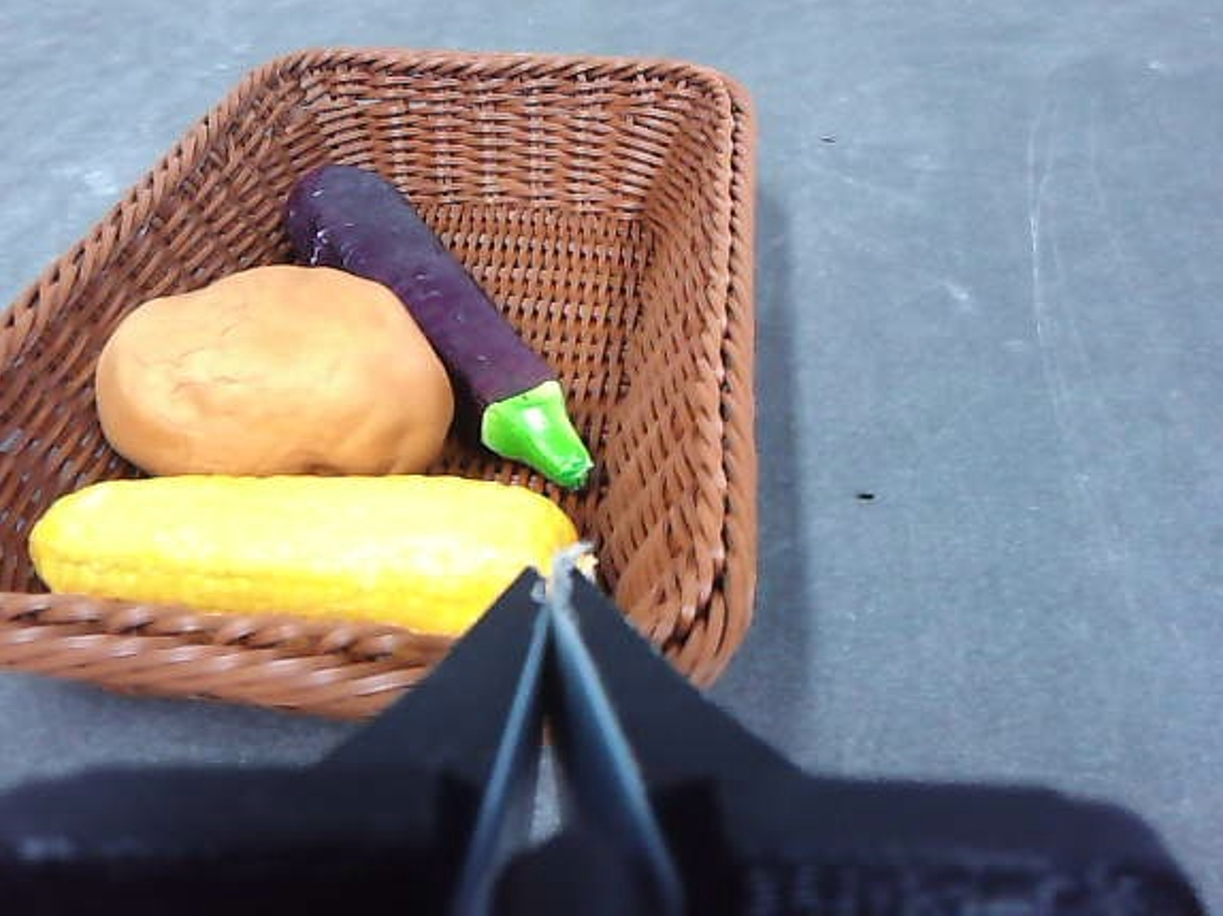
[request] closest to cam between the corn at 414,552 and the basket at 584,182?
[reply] the corn
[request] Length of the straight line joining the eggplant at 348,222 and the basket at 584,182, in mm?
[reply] approx. 115 millimeters
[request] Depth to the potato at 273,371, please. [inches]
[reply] approx. 9.2 inches
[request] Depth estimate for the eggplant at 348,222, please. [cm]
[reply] approx. 31.1 centimeters
